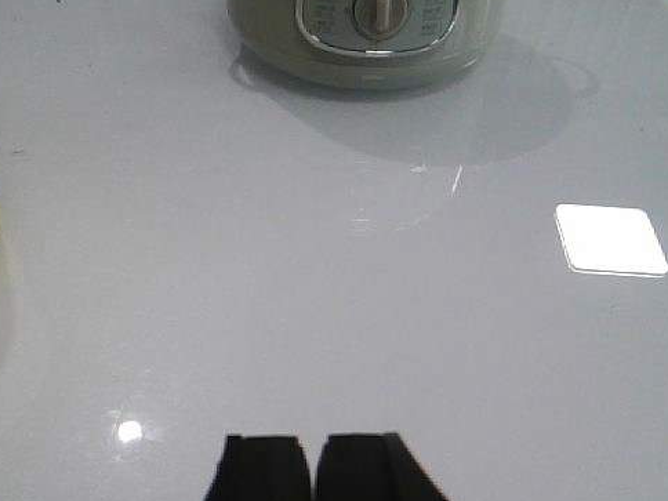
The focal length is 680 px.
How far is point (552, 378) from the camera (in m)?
0.381
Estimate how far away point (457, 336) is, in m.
0.396
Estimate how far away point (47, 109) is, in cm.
55.6
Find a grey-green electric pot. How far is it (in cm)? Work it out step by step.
Position in the image: (342, 36)
Endpoints: (243, 37), (492, 37)
Apparent size = 492 - 243 = 249 px
True size ~ 20.7 cm
Depth = focal length * true size / apparent size = 680 * 20.7 / 249 = 56.5 cm
